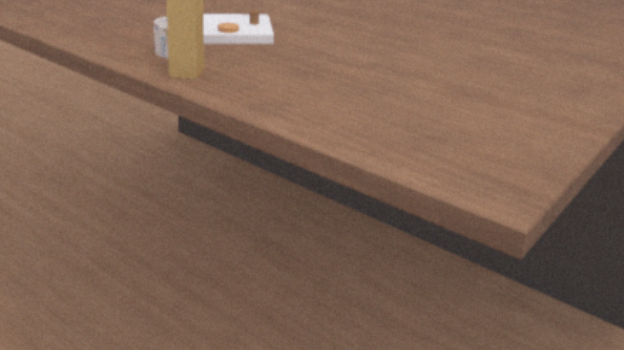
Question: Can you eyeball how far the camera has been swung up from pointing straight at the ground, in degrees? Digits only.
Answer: 61

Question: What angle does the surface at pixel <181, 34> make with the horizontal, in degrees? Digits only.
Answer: 90

